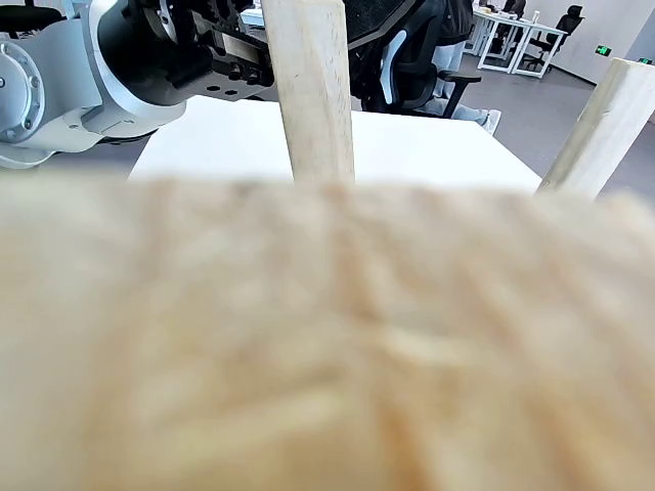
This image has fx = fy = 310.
Give me the range from the camera to the spot at pixel (495, 458). Answer in centimetres. No need to be exact. Use a full sentence. From the viewpoint of this photo, the spot at pixel (495, 458) is 7cm away.
What is the Euclidean distance between the spot at pixel (315, 395) and the spot at pixel (132, 431)? Answer in centimetres. No need to be exact. Use a full sentence. The spot at pixel (315, 395) and the spot at pixel (132, 431) are 4cm apart.
Let me check the distance from the spot at pixel (408, 415) to the spot at pixel (119, 333). Answer in centimetres. No need to be exact. Use a full sentence. The spot at pixel (119, 333) lies at a distance from the spot at pixel (408, 415) of about 8cm.
Which is further off, the spot at pixel (119, 333) or the spot at pixel (200, 456)? Use a full sentence. Of the spot at pixel (119, 333) and the spot at pixel (200, 456), the one with the larger depth is the spot at pixel (119, 333).
